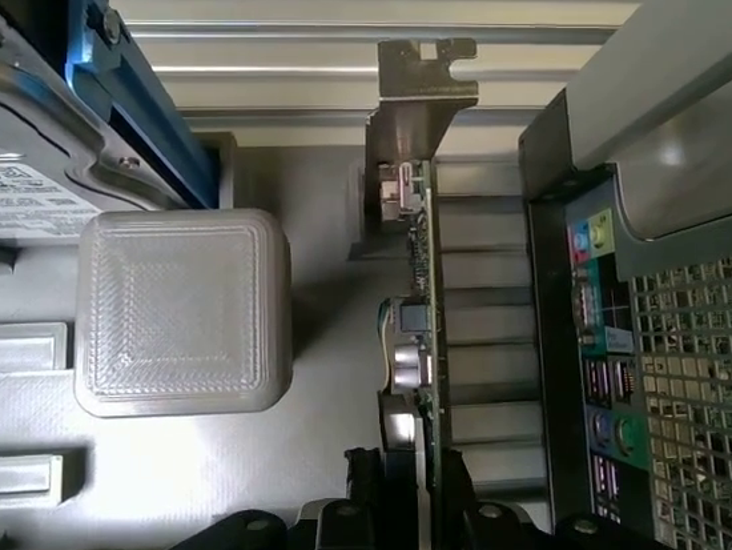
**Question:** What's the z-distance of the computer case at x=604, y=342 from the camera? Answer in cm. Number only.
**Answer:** 18.7

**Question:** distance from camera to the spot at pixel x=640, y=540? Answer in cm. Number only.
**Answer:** 9.0

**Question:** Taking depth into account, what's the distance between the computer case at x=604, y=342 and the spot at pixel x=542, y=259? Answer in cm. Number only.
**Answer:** 4.2

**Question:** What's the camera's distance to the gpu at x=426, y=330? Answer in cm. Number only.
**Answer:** 12.9

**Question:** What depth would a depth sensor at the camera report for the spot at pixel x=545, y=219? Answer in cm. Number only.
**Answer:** 21.2

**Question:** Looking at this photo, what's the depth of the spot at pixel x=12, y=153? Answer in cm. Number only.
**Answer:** 10.8

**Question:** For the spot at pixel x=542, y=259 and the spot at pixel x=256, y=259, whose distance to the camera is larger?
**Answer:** spot at pixel x=542, y=259

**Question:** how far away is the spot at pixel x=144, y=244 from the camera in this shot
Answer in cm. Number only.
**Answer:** 7.2

